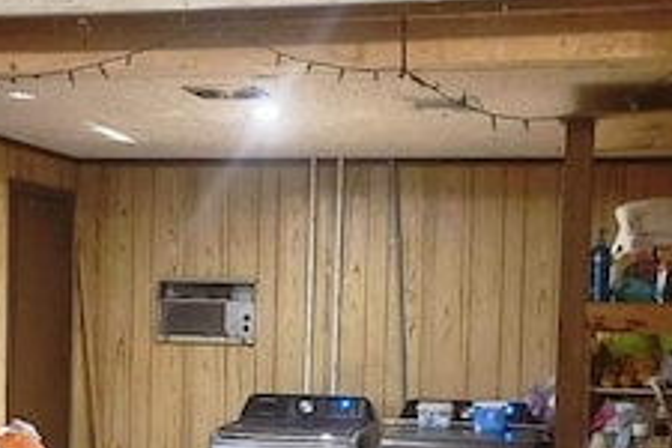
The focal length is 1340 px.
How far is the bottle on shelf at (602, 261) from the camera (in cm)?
385.4
